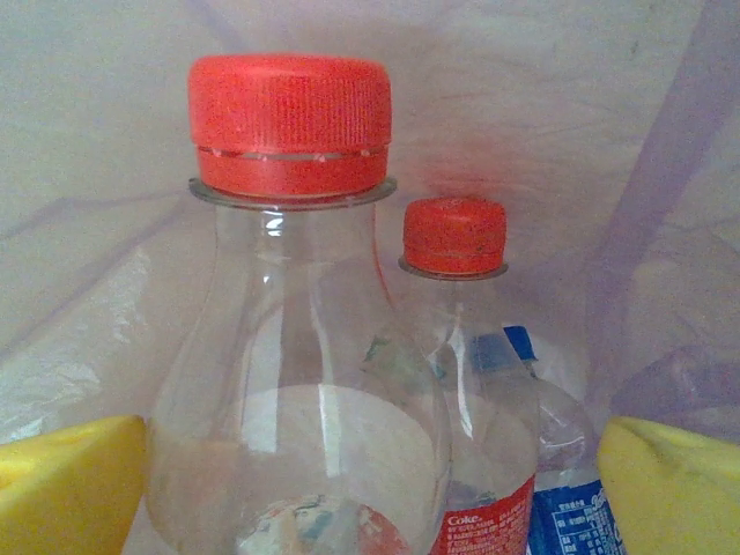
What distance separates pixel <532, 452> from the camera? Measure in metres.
0.145 metres
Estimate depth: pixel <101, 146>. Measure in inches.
5.4 inches
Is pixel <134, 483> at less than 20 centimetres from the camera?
Yes
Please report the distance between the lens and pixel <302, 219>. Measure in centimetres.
7.9 centimetres
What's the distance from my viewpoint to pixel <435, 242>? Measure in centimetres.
13.2 centimetres
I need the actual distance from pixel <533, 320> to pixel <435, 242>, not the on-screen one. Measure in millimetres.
91 millimetres
